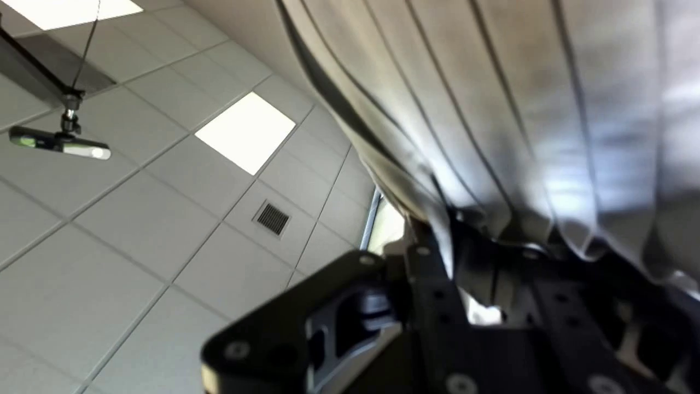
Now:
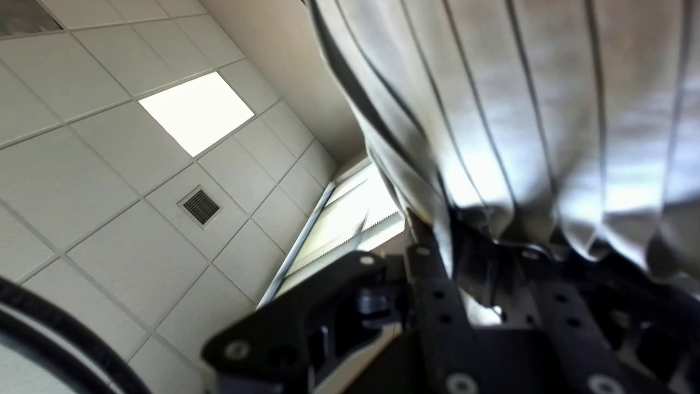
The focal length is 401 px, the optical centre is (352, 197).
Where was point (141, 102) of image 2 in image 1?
[197, 134]
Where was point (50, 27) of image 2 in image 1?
[106, 84]
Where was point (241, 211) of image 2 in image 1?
[308, 216]
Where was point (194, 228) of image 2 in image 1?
[272, 240]
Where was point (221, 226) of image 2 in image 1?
[295, 233]
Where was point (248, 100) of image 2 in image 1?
[286, 112]
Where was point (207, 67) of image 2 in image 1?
[243, 89]
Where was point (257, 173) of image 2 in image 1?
[312, 178]
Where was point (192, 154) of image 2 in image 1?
[252, 173]
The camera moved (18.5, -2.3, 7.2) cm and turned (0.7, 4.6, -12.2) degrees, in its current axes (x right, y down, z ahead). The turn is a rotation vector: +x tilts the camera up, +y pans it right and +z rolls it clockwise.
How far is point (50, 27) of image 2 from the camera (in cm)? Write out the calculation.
Match in image 1: (106, 84)
Lens distortion: small
Without the rotation = (106, 84) rotated by (-0.7, -4.6, 12.2) degrees = (92, 28)
Parallax in x = 92 − 50 = 42 px
Pixels from centre = 92 − 352 = -260 px
Depth = (focal length × move right − pixels from centre × move ahead) / parallax = (401 × 18.5 − (-260) × 7.2) / 42 = (7418.5 − (-1872)) / 42 = 9290.5 / 42 = 221.2 cm
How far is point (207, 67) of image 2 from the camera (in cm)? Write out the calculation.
Match in image 1: (243, 89)
Lens distortion: small
Without the rotation = (243, 89) rotated by (-0.7, -4.6, 12.2) degrees = (234, 67)
Parallax in x = 234 − 207 = 27 px
Pixels from centre = 234 − 352 = -118 px
Depth = (focal length × move right − pixels from centre × move ahead) / parallax = (401 × 18.5 − (-118) × 7.2) / 27 = (7418.5 − (-849.6)) / 27 = 8268.1 / 27 = 306.2 cm
